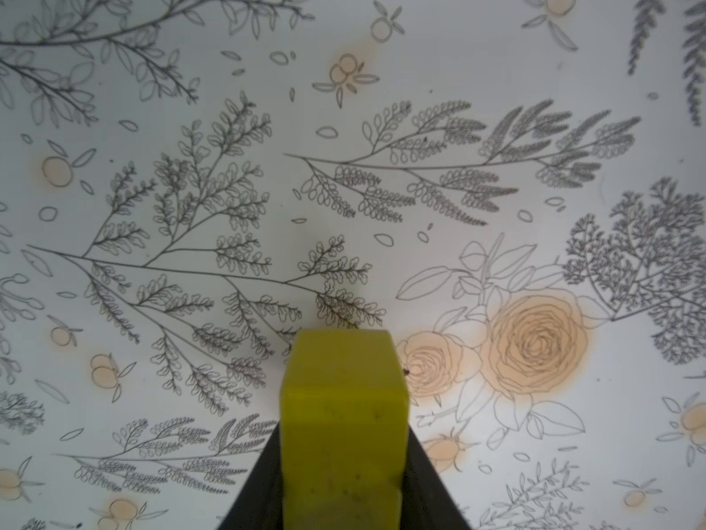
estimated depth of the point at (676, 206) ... 106 millimetres
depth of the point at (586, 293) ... 112 millimetres
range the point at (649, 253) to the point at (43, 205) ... 206 millimetres
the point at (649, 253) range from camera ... 110 millimetres
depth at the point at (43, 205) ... 92 millimetres
